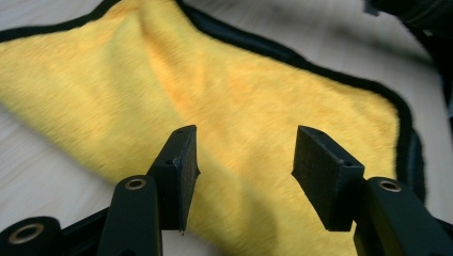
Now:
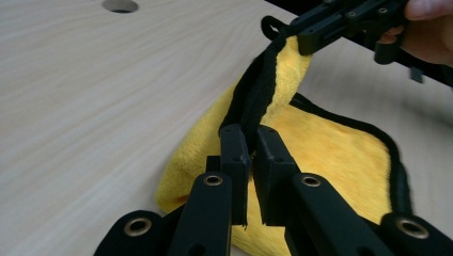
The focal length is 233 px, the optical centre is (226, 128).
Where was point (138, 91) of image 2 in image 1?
out of view
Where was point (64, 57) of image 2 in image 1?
out of view
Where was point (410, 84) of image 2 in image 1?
[363, 17]
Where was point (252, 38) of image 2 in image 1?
out of view
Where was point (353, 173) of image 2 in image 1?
[272, 133]
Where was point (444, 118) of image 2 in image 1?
[400, 54]
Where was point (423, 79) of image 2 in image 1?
[379, 12]
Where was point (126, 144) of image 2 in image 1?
out of view
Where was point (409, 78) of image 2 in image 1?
[363, 11]
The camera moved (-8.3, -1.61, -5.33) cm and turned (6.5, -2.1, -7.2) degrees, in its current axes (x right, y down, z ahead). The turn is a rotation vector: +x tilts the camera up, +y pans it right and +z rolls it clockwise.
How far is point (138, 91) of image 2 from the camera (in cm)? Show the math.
Same point in image 1: out of view, so can't triangulate
Estimated depth: about 23.7 cm
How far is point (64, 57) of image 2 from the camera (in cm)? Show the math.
Same point in image 1: out of view, so can't triangulate
Estimated depth: about 24.8 cm
